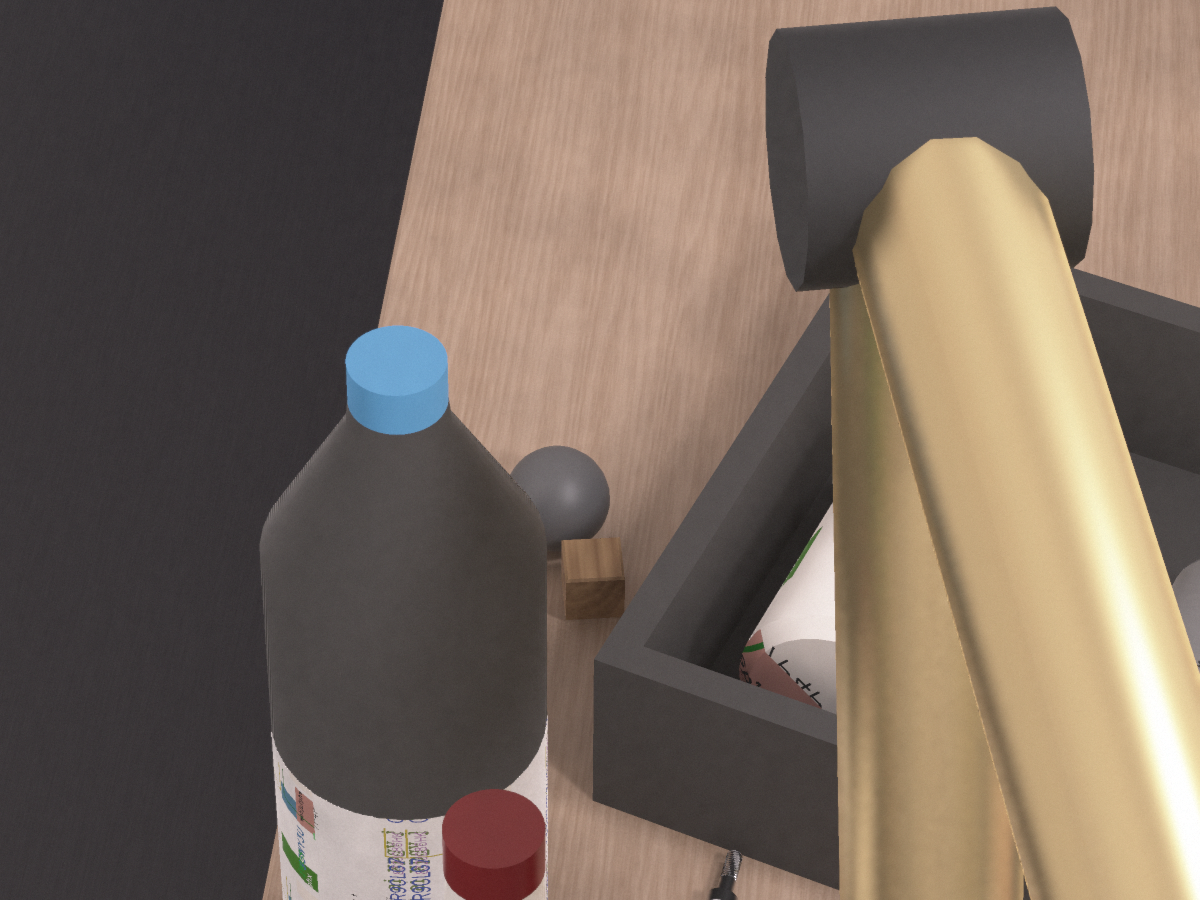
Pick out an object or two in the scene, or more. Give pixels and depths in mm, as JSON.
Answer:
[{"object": "bolt", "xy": [727, 878], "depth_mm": 1564}, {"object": "ball", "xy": [565, 492], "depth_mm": 1660}]

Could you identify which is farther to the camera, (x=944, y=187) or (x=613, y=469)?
(x=613, y=469)

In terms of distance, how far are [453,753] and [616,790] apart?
0.225 meters

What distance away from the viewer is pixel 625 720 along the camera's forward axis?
156.2 centimetres

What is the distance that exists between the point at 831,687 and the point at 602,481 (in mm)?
157

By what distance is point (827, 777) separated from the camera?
153.3 cm

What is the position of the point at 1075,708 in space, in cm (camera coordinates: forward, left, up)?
(108.1, -11.5, -6.3)

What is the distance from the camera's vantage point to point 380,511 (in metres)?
1.323

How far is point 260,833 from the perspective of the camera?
2.650 metres

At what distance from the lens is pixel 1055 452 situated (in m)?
1.131

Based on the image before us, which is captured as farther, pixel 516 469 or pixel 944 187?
pixel 516 469

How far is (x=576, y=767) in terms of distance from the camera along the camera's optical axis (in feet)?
5.286

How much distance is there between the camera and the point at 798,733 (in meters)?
1.525

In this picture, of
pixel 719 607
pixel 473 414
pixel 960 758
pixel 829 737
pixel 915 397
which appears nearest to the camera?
pixel 915 397

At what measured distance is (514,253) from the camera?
180.6 cm

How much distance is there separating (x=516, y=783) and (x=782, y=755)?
0.525 ft

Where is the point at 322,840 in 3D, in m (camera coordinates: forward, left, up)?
(1.411, 0.088, -0.123)

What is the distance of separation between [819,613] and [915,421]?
0.387 m
